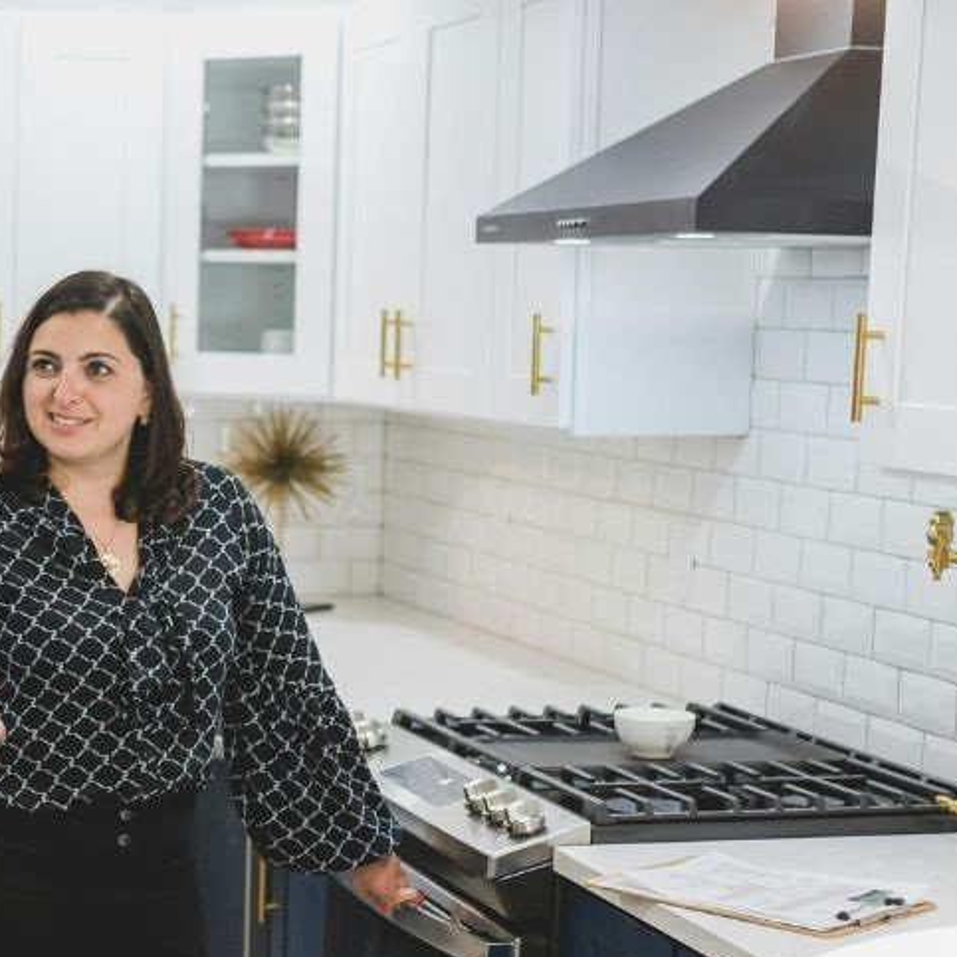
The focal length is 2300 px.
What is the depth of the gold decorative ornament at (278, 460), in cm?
515.2
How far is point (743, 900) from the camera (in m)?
2.496
